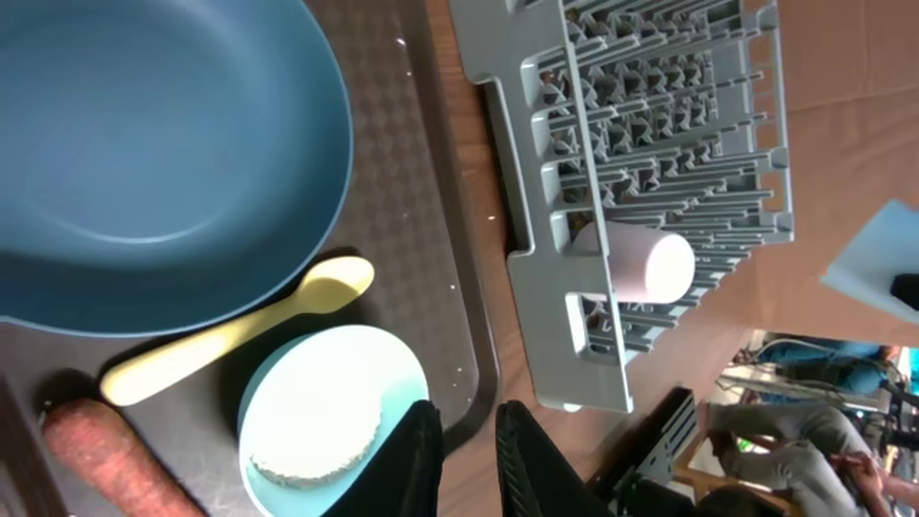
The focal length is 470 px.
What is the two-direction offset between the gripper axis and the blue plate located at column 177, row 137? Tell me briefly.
Correction is 156mm to the left and 21mm up.
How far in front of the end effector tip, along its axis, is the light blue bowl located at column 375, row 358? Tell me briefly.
179mm more.
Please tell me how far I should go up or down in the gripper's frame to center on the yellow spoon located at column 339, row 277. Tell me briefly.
It's 74mm down in the gripper's frame.
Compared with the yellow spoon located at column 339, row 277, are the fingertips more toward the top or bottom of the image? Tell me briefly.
The fingertips are closer to the bottom edge than the yellow spoon located at column 339, row 277.
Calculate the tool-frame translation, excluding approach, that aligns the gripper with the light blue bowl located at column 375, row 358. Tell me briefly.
The gripper should go 58mm to the left and 123mm down.
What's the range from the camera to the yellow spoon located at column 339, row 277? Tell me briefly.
Approximately 308mm.
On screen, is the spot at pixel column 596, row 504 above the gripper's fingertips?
No.
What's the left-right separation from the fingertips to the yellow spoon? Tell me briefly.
From here, 81mm to the left.
